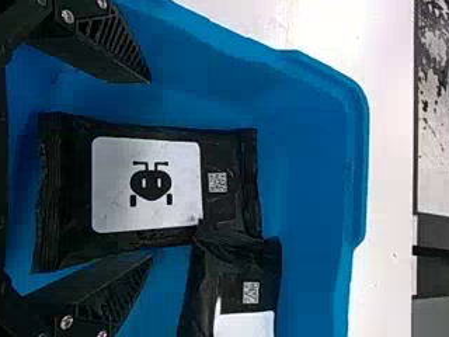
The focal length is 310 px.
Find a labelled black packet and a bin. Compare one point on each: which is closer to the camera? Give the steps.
Labelled black packet: pixel (136, 179), depth: about 18.9 cm
Bin: pixel (230, 83), depth: about 22.0 cm
Comparison: 18.9 < 22.0
Closer: labelled black packet
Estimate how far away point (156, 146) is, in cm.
19.8
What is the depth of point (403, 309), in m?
0.348
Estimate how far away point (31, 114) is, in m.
0.170
